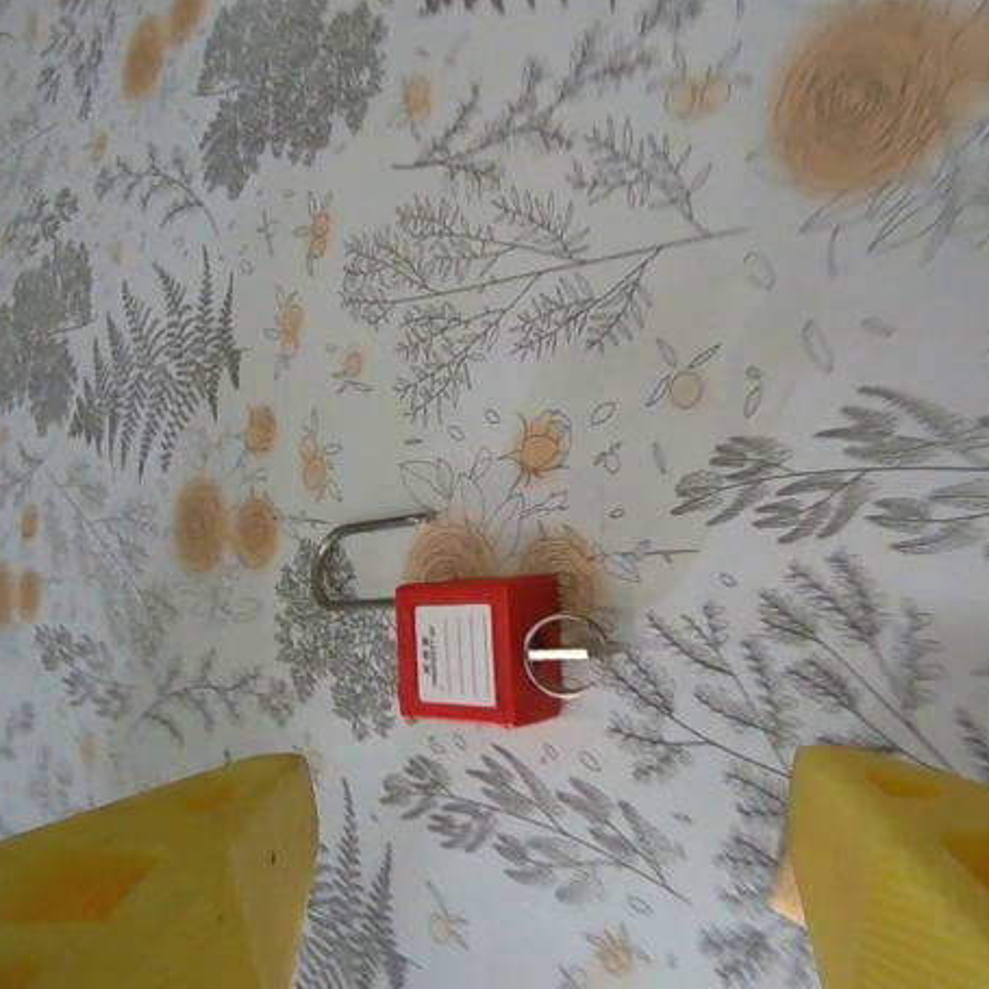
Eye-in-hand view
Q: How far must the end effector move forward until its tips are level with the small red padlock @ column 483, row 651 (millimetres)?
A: 114 millimetres more.
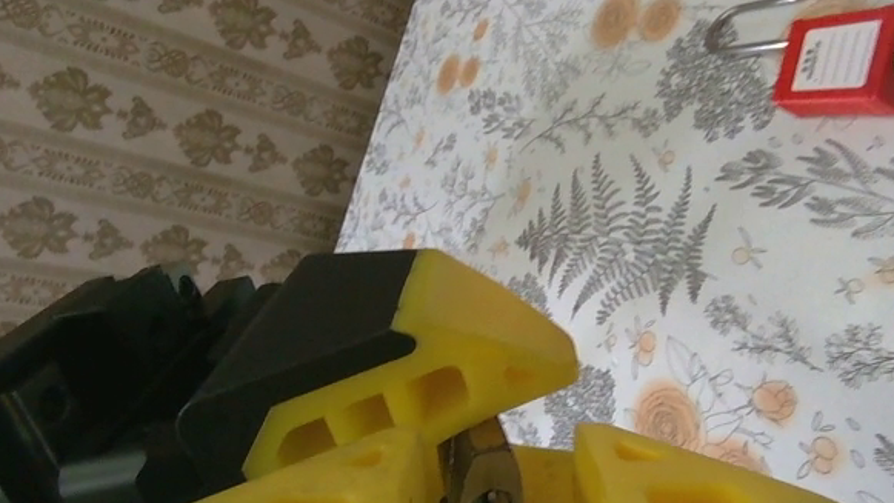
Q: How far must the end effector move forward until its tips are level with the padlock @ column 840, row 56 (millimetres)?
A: 174 millimetres more.
